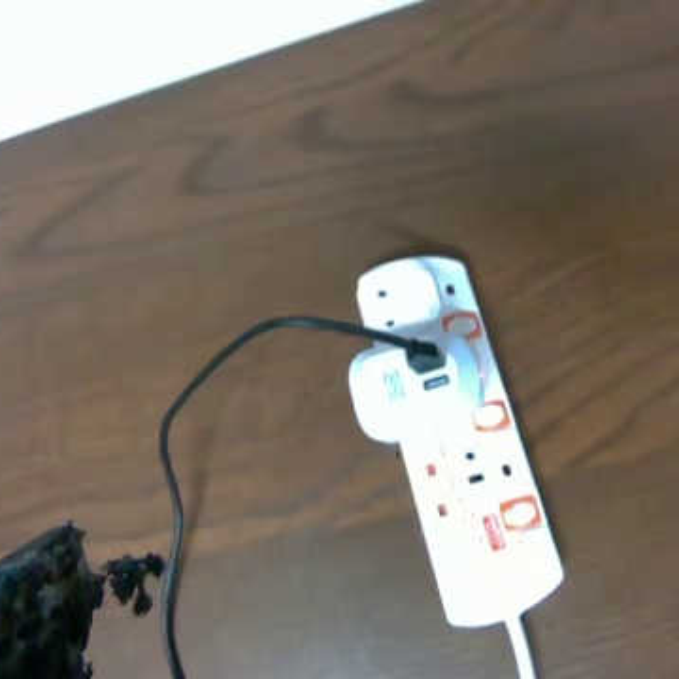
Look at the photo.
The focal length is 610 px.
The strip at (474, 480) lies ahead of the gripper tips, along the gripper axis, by 20.0 cm.
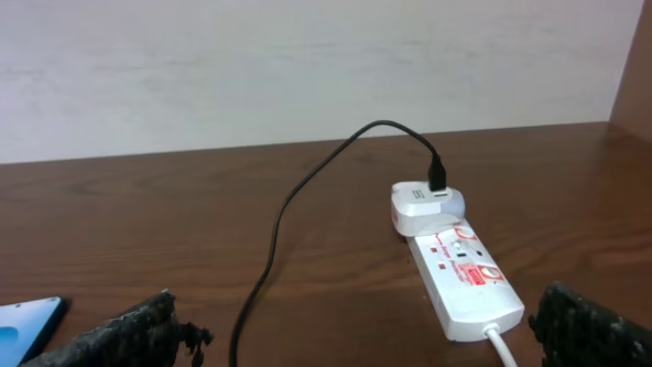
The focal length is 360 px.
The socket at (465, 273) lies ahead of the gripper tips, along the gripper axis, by 17.7 cm.
